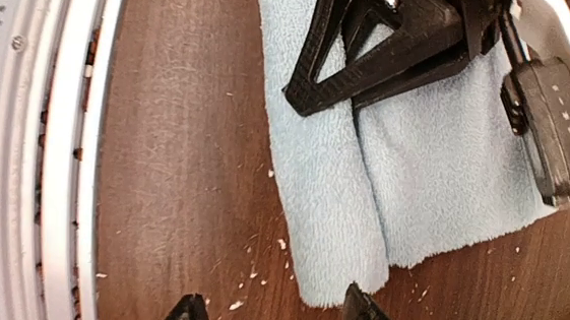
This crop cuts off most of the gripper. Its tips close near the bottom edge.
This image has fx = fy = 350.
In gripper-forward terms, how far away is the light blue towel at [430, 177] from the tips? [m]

0.084 m.

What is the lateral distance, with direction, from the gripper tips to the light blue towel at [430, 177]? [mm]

84 mm right.

